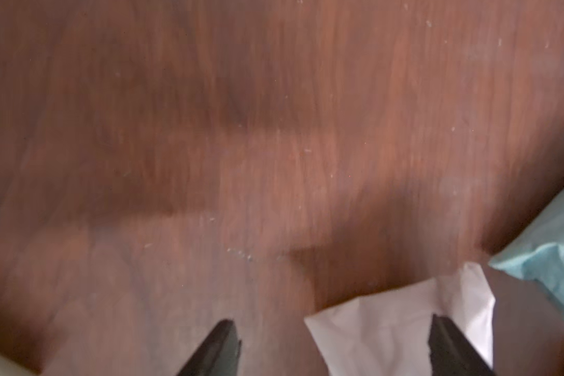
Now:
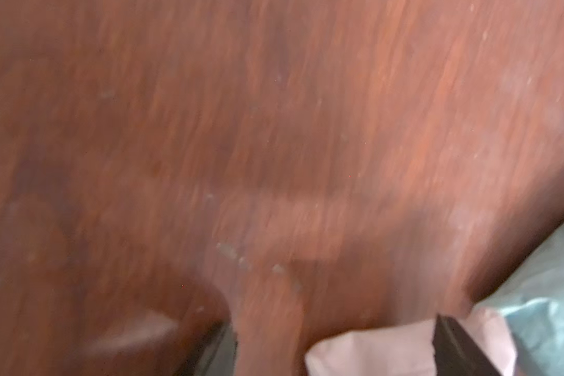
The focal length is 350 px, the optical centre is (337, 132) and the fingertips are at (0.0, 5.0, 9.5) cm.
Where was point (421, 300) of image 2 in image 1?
[429, 261]
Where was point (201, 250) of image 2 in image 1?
[217, 255]
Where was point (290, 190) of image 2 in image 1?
[273, 201]
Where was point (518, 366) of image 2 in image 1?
[549, 305]
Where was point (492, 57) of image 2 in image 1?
[445, 38]
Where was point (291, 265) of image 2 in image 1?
[291, 254]
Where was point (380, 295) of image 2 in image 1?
[383, 264]
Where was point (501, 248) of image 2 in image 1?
[515, 200]
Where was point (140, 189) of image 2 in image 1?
[163, 225]
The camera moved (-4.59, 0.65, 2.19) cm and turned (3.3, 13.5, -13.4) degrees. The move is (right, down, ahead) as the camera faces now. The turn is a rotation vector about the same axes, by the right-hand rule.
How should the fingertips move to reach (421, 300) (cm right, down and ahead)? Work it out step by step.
Same point in image 1: (429, 261)
Lens distortion: small
Corrected for the turn = (429, 261) rotated by (-3.3, -13.5, 13.4) degrees = (312, 289)
Disparity in x = 312 - 421 = -109 px
Pixels from centre = 312 - 337 = -25 px
Depth = (focal length * move right - pixels from centre * move ahead) / disparity = (350 * (-4.59) - (-25) * 2.19) / (-109) = (-1606.5 - (-54.75)) / (-109) = -1551.75 / (-109) = 14.2 cm
Right of the camera ≈ 3.4 cm
Down from the camera ≈ 6.4 cm
From the fingertips = (right, down, depth) - fingertips = (3.4, 6.4, 14.2) - (0.0, 5.0, 9.5) = (3.4, 1.4, 4.7) cm
Would the fingertips close on that exact spot? no
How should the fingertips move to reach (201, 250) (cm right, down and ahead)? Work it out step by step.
Same point in image 1: (217, 255)
Lens distortion: small
Corrected for the turn = (217, 255) rotated by (-3.3, -13.5, 13.4) degrees = (78, 249)
Disparity in x = 78 - 201 = -123 px
Pixels from centre = 78 - 337 = -259 px
Depth = (focal length * move right - pixels from centre * move ahead) / disparity = (350 * (-4.59) - (-259) * 2.19) / (-123) = (-1606.5 - (-567.21)) / (-123) = -1039.29 / (-123) = 8.4 cm
Right of the camera ≈ -3.3 cm
Down from the camera ≈ 2.7 cm
From the fingertips = (right, down, depth) - fingertips = (-3.3, 2.7, 8.4) - (0.0, 5.0, 9.5) = (-3.3, -2.3, -1.1) cm
Would the fingertips close on that exact spot? no
